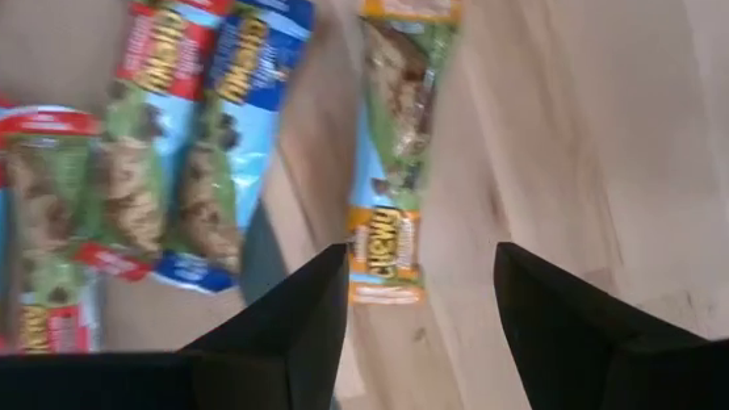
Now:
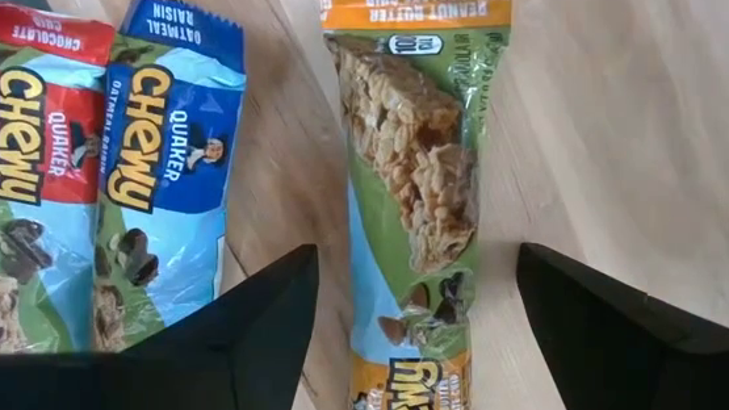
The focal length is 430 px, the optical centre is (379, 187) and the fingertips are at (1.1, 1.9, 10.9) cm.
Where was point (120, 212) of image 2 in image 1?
[222, 103]
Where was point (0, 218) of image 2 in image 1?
[140, 101]
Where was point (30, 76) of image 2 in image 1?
[177, 16]
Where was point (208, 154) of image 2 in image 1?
[279, 77]
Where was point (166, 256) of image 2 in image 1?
[248, 134]
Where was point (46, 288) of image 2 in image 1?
[158, 150]
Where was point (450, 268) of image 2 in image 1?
[414, 157]
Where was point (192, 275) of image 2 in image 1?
[262, 149]
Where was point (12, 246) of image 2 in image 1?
[144, 119]
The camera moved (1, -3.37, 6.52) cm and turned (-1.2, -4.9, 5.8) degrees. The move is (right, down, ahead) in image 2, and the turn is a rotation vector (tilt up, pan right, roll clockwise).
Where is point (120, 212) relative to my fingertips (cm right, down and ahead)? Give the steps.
Match in image 1: (222, 103)
Lens distortion: small
With the camera's turn undone = (222, 103) rotated by (1.2, 4.9, -5.8) degrees = (254, 110)
Shift in x = 254 − 120 = 134 px
Pixels from centre = 254 − 379 = -125 px
Depth = (focal length × move right − pixels from centre × move ahead) ÷ shift = (430 × 1 − (-125) × 6.52) ÷ 134 = (430 − (-815)) ÷ 134 = 1245 ÷ 134 = 9.3 cm
Right of the camera = (x − centre x) × depth ÷ focal length = (120 − 379) × 9.3 ÷ 430 = -5.6 cm
Down from the camera = (y − centre y) × depth ÷ focal length = (212 − 187) × 9.3 ÷ 430 = 0.5 cm
From the fingertips = (right, down, depth) − fingertips = (-5.6, 0.5, 9.3) − (1.1, 1.9, 10.9) = (-6.7, -1.4, -1.6) cm
Is that point where the fingertips would close? no
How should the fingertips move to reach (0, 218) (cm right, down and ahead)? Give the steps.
Match in image 1: (140, 101)
Lens distortion: small
With the camera's turn undone = (140, 101) rotated by (1.2, 4.9, -5.8) degrees = (178, 117)
Shift in x = 178 − 0 = 178 px
Pixels from centre = 178 − 379 = -201 px
Depth = (focal length × move right − pixels from centre × move ahead) ÷ shift = (430 × 1 − (-201) × 6.52) ÷ 178 = (430 − (-1310.52)) ÷ 178 = 1740.52 ÷ 178 = 9.8 cm
Right of the camera ≈ -8.8 cm
Down from the camera ≈ 0.7 cm
From the fingertips = (right, down, depth) − fingertips = (-8.8, 0.7, 9.8) − (1.1, 1.9, 10.9) = (-9.9, -1.2, -1.1) cm
Is that point where the fingertips would close? no
